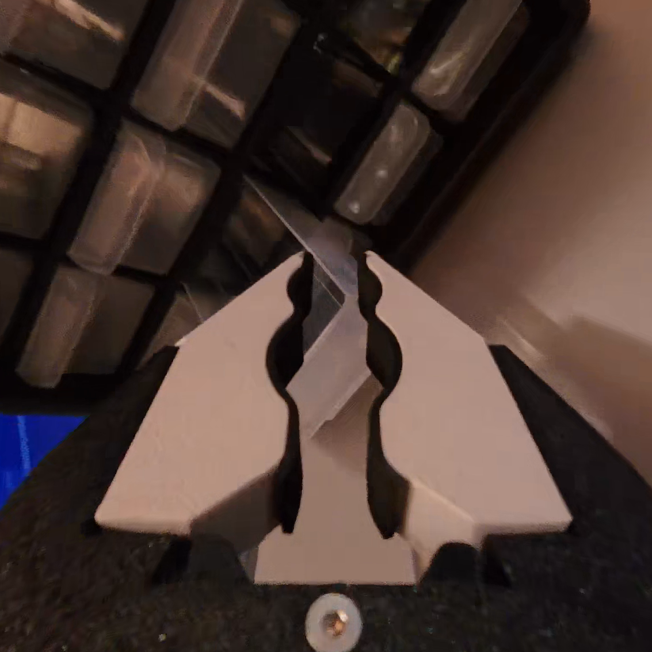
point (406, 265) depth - 0.245 meters.
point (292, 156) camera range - 0.191 meters.
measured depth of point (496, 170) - 0.220 meters.
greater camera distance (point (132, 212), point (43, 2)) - Point (132, 212).
